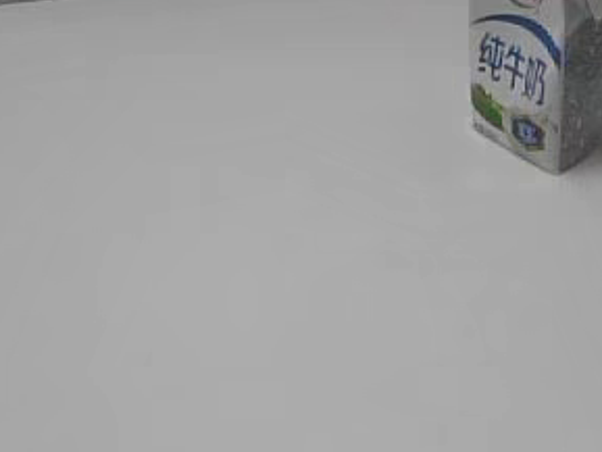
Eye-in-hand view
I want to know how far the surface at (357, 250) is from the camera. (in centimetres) 48.6 centimetres
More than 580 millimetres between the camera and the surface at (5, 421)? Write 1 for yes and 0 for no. 0
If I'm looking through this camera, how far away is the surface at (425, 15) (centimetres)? 63.4 centimetres
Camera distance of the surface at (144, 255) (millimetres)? 507 millimetres
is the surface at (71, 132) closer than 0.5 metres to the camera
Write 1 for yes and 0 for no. 0
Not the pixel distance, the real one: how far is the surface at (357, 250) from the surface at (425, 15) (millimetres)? 210 millimetres
